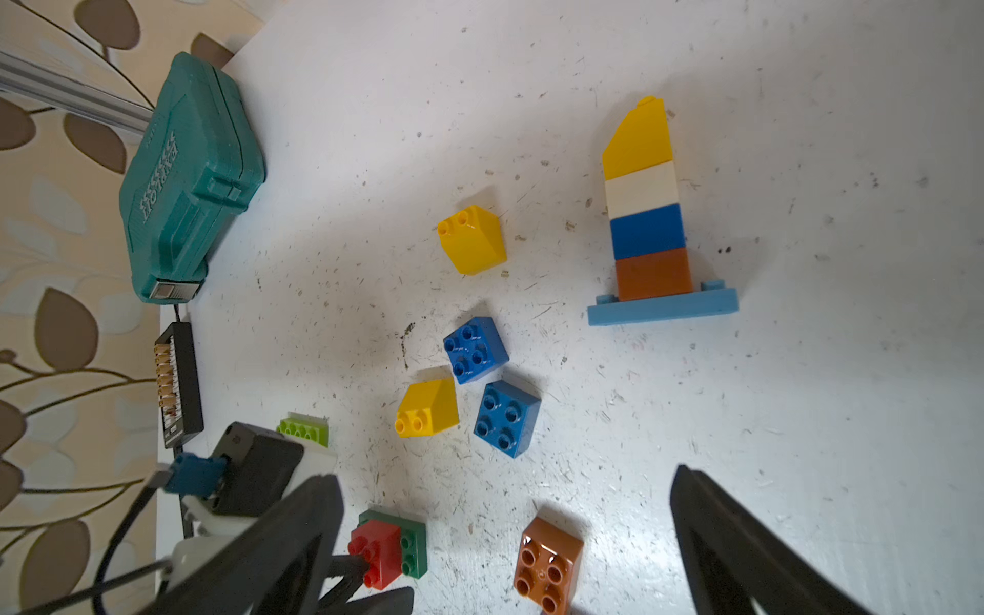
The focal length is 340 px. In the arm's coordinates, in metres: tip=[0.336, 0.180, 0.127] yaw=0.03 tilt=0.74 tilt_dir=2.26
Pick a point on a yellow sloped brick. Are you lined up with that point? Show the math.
Yellow sloped brick: pixel (471, 239)
Spot straight below the gripper: (604, 415)
Error right in the picture ≈ -0.074 m
Error up in the picture ≈ 0.100 m
Picture right, in the arm's axes = (cos(yaw), sin(yaw)) = (cos(0.03), sin(0.03)) = (1.000, 0.030)
Picture up, in the arm's axes = (-sin(yaw), cos(yaw)) = (-0.030, 1.000)
Move = error right · picture right + error up · picture up = -0.074 · (1.000, 0.030) + 0.100 · (-0.030, 1.000) = (-0.077, 0.098) m
Target = tip + move = (0.336, 0.180) + (-0.077, 0.098) = (0.259, 0.278) m
Distance to move = √((-0.077)² + 0.098²) = 0.125 m
Lined up (within 0.02 m)? 0.125 ≥ 0.02, so no
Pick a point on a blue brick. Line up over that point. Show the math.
Blue brick: pixel (476, 349)
Spot straight below the gripper: (604, 415)
Error right in the picture ≈ -0.073 m
Error up in the picture ≈ 0.035 m
Picture right, in the arm's axes = (cos(yaw), sin(yaw)) = (cos(0.03), sin(0.03)) = (1.000, 0.030)
Picture up, in the arm's axes = (-sin(yaw), cos(yaw)) = (-0.030, 1.000)
Move = error right · picture right + error up · picture up = -0.073 · (1.000, 0.030) + 0.035 · (-0.030, 1.000) = (-0.074, 0.033) m
Target = tip + move = (0.336, 0.180) + (-0.074, 0.033) = (0.262, 0.213) m
Distance to move = √((-0.074)² + 0.033²) = 0.081 m
Lined up before the move (within 0.02 m)? 0.081 ≥ 0.02, so no
